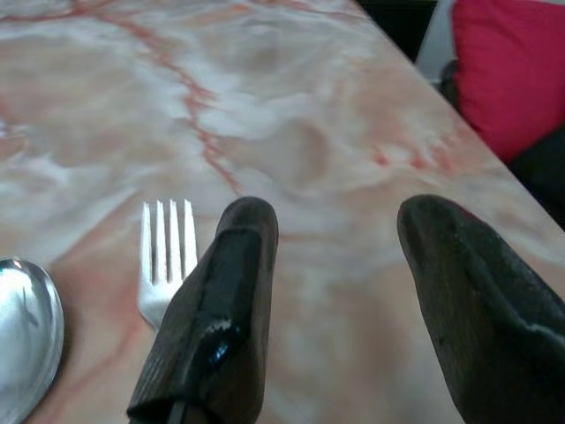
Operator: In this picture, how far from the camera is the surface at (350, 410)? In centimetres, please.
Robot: 12
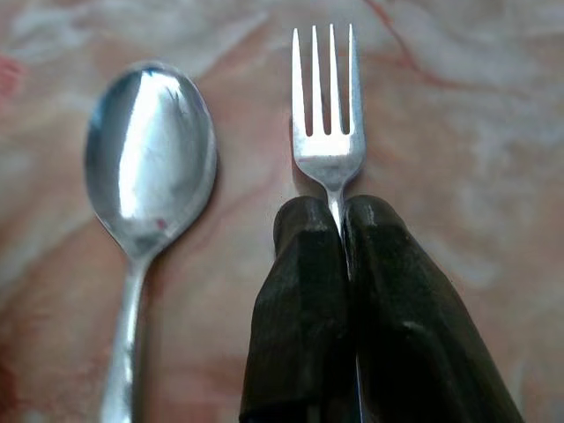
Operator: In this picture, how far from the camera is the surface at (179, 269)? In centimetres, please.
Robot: 10
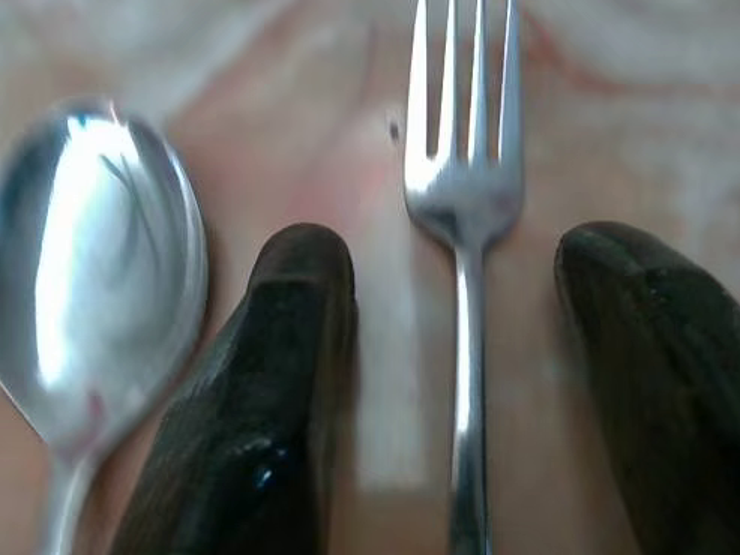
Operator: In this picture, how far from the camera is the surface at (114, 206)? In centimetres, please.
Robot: 10
